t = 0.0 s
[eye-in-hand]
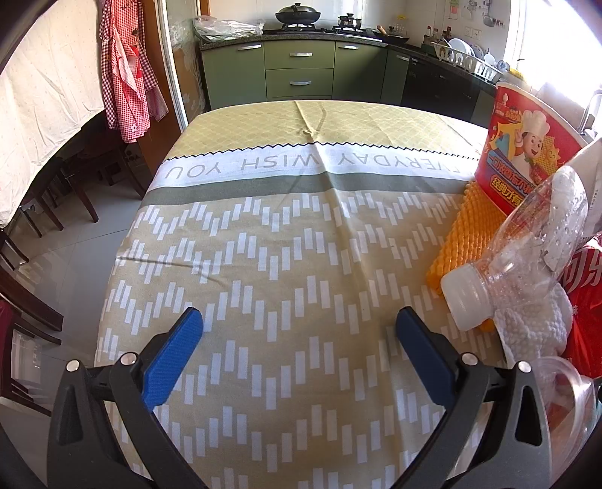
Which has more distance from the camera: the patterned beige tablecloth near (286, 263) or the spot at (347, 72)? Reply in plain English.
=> The spot at (347, 72) is more distant.
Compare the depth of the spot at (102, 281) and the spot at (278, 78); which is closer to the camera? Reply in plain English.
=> The closer one is the spot at (102, 281).
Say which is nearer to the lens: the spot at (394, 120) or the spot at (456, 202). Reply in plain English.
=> Pretty sure it's the spot at (456, 202).
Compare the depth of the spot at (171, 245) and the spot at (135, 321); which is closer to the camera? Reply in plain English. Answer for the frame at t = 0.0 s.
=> Closer: the spot at (135, 321)
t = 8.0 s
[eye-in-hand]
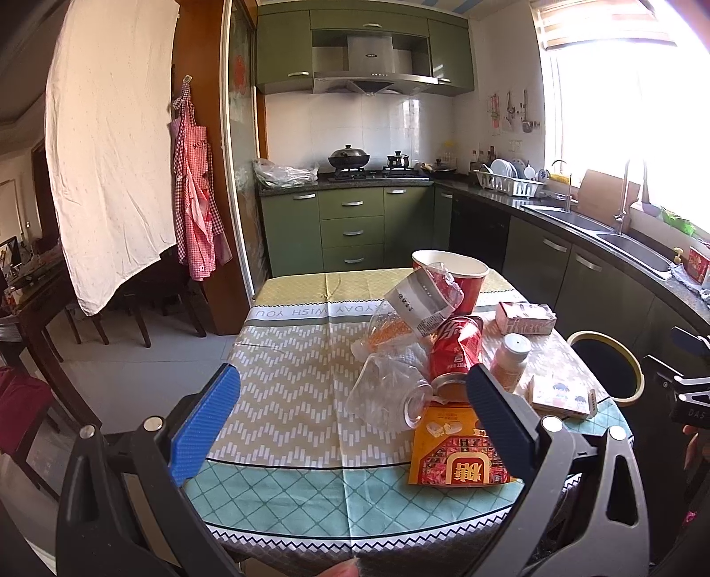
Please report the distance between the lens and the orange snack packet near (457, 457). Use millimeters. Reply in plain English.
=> Somewhere near 225mm.
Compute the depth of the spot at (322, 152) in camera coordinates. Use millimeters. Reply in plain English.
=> Approximately 2125mm.
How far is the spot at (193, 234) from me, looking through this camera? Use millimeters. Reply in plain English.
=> Roughly 1141mm from the viewpoint.
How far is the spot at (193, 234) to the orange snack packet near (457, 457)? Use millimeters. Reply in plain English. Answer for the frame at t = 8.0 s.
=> Around 1340mm.
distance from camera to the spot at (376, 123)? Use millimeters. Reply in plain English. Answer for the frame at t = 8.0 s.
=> Roughly 2067mm.
